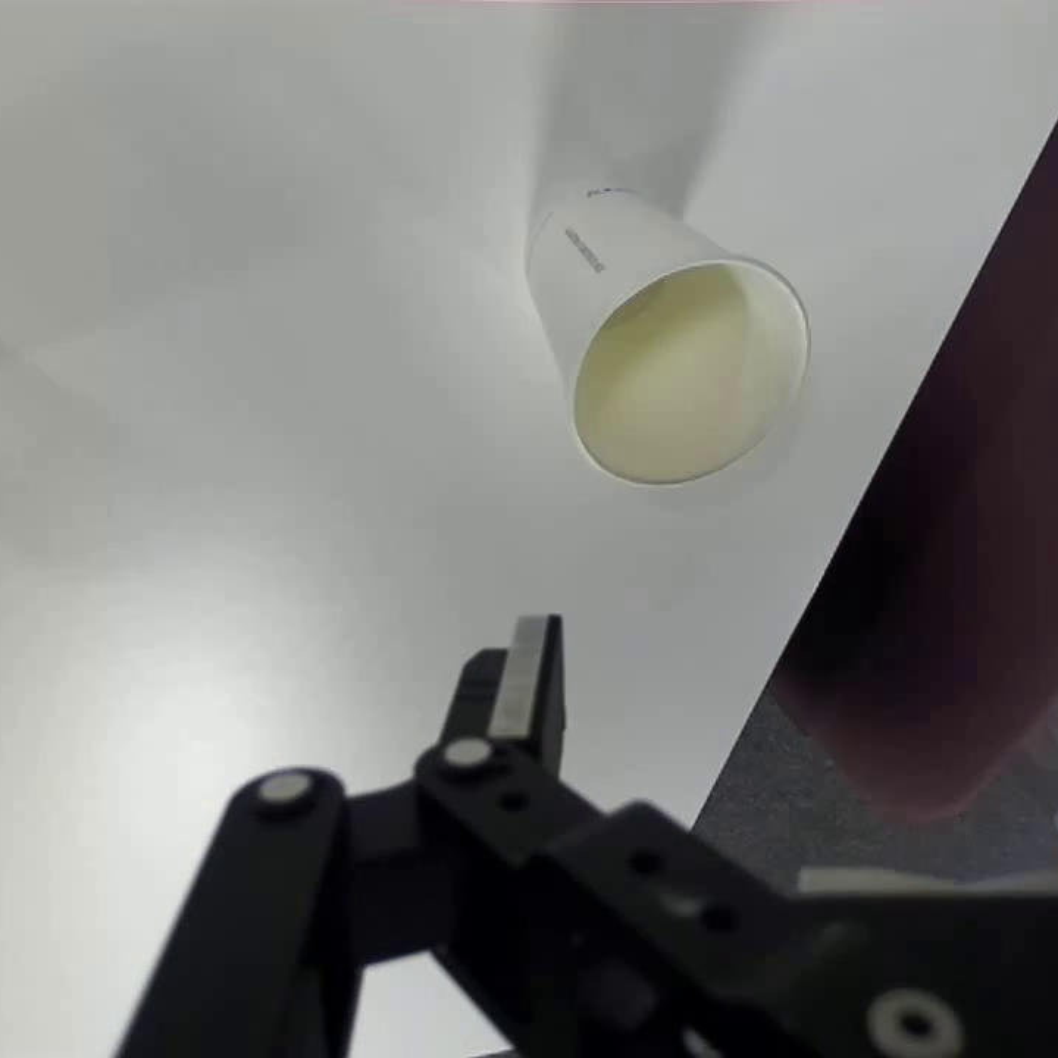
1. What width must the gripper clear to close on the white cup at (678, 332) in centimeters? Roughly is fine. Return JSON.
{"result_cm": 7}
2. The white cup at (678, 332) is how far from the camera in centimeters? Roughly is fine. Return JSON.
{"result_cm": 36}
